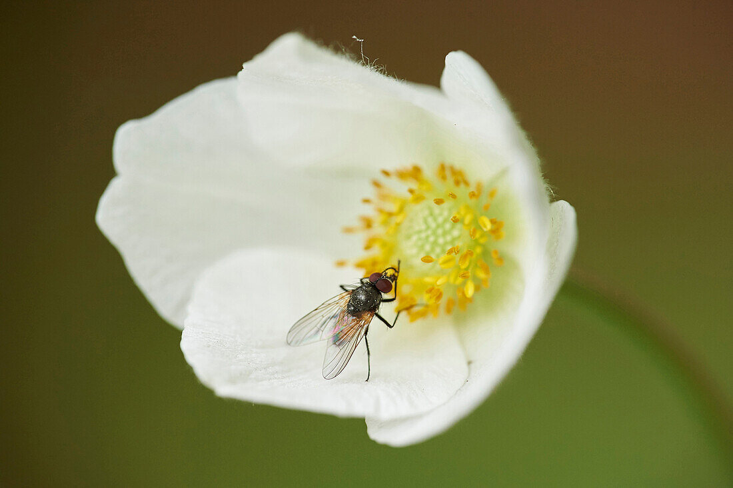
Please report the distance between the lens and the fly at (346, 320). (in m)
0.085 metres
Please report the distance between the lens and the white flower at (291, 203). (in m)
0.091 metres
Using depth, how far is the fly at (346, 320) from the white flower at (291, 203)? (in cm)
1.2 centimetres
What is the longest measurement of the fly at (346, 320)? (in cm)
1.0 centimetres
